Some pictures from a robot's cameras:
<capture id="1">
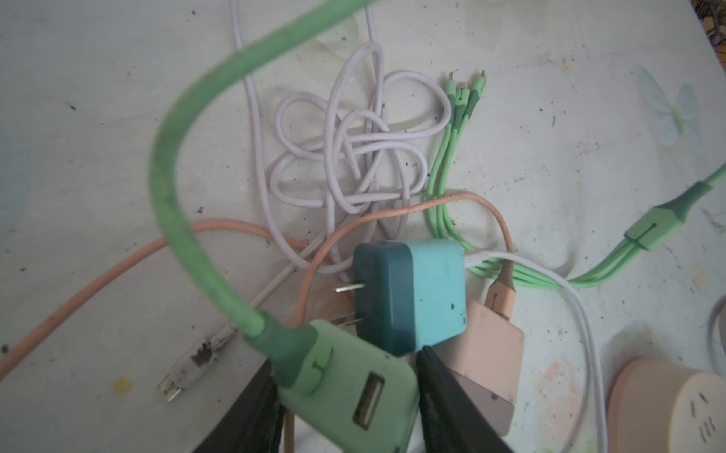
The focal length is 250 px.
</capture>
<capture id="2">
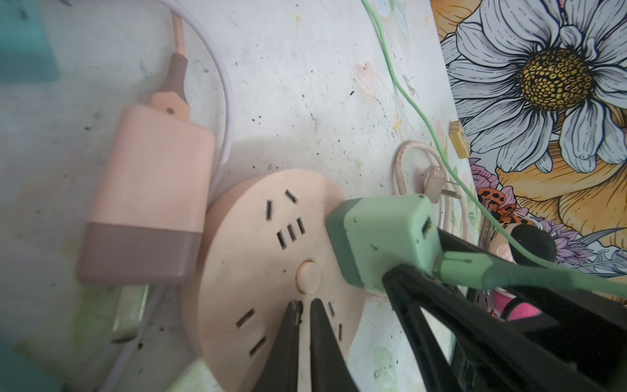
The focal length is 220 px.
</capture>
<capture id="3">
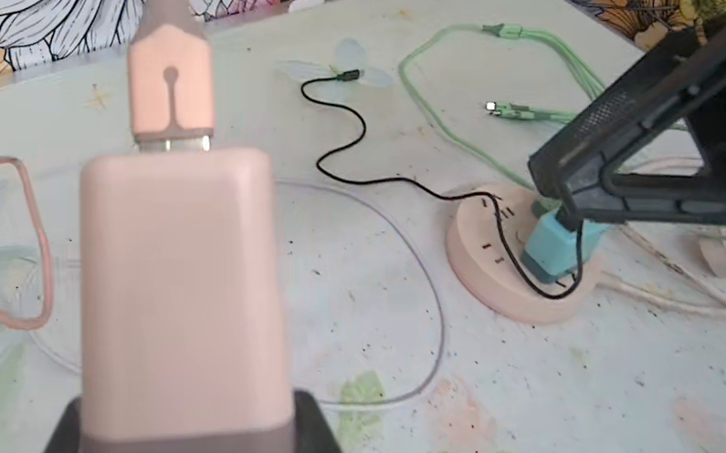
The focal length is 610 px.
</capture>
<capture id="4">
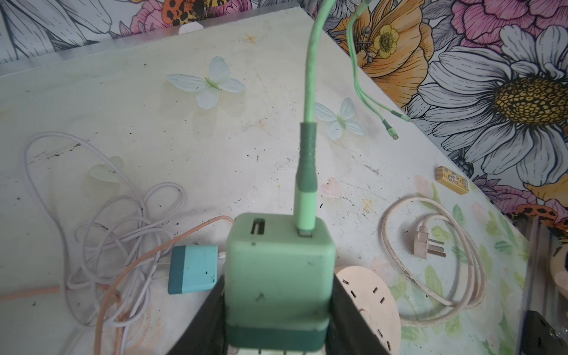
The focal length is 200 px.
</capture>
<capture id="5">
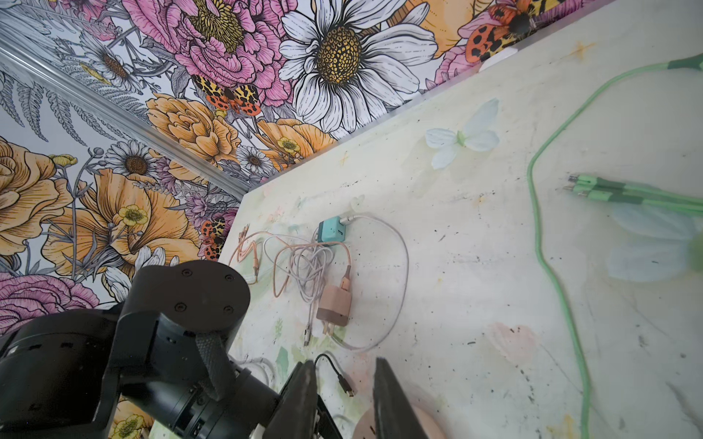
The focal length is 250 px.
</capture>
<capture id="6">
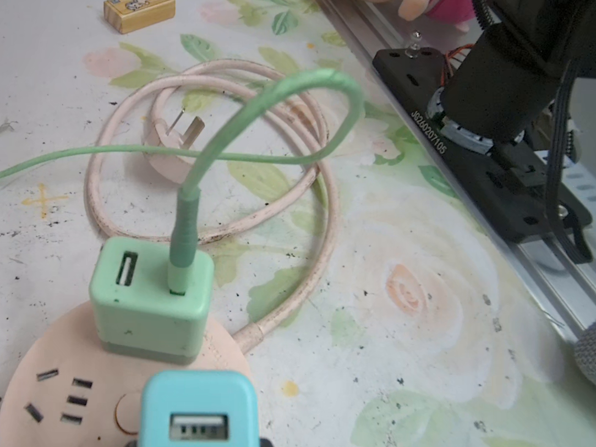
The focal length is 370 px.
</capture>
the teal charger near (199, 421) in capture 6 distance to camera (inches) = 2.9
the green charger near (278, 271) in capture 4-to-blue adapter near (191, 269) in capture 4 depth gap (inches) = 5.0
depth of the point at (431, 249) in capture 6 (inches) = 10.6
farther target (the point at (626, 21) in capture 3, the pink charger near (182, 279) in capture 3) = point at (626, 21) in capture 3
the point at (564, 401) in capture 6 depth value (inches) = 9.2
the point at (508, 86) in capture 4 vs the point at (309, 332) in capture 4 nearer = point at (309, 332) in capture 4
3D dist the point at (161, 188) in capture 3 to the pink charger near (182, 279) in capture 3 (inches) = 0.4
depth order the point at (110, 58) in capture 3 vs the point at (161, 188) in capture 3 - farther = point at (110, 58) in capture 3
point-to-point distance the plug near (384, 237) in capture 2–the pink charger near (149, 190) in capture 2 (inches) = 3.4
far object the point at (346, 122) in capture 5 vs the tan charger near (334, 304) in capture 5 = point at (346, 122) in capture 5
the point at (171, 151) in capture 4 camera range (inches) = 10.5
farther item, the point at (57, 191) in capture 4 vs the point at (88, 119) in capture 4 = point at (88, 119) in capture 4
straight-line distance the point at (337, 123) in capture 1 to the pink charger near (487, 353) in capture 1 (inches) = 5.2
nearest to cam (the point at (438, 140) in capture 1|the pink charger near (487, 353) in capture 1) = pink charger near (487, 353) in capture 1
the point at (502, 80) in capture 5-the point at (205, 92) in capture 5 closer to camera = point at (502, 80) in capture 5
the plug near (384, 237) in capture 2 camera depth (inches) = 3.7
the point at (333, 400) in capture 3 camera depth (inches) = 17.6
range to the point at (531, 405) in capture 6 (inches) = 8.9
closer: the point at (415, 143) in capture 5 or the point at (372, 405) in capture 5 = point at (372, 405) in capture 5
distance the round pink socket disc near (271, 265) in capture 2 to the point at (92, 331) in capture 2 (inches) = 2.6
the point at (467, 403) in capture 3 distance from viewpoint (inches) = 18.4
